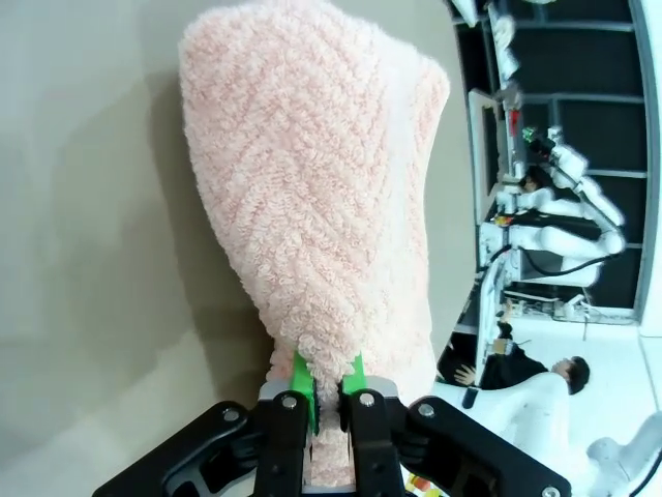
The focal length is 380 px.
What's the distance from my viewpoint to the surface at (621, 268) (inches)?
148.8 inches
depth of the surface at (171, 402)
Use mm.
148 millimeters
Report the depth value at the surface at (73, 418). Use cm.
10.7 centimeters
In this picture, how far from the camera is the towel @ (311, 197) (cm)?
11.5 centimeters
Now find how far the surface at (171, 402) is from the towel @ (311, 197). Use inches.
4.4 inches
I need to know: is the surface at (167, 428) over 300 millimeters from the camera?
No
